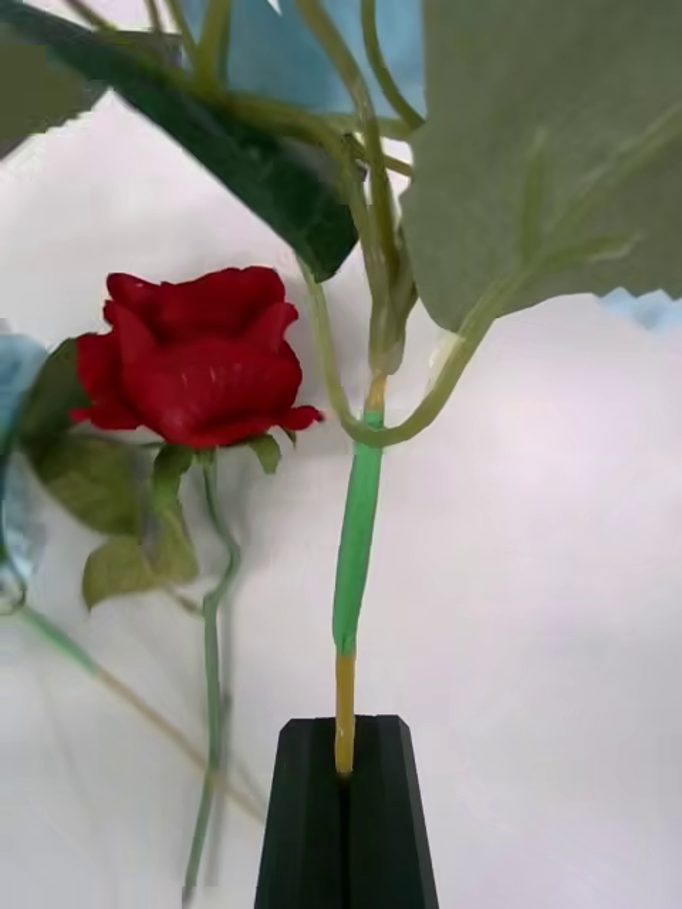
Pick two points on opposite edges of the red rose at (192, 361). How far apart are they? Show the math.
Actual size ~ 5.7 cm
Endpoints: (189, 282), (197, 448)
Size in the image = sqrt((197 - 189)**2 + (448 - 282)**2) = 166 px
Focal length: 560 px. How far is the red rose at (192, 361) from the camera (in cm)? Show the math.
Distance from the camera = focal length * actual size / size in the image = 560 * 5.7 / 166 = 19.2 cm
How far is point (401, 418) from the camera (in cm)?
22.9
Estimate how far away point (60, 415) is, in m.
0.248
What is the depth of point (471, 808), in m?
0.254
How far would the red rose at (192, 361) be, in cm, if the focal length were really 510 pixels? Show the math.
Distance from the camera = focal length * actual size / size in the image = 510 * 5.7 / 166 = 17.5 cm
